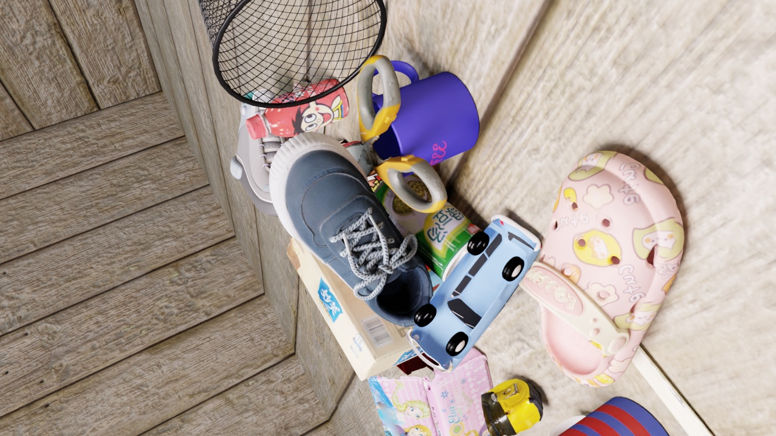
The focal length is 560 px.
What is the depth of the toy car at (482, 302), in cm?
51.9
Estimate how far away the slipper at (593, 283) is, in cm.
39.8
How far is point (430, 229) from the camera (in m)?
0.557
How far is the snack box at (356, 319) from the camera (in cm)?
72.7
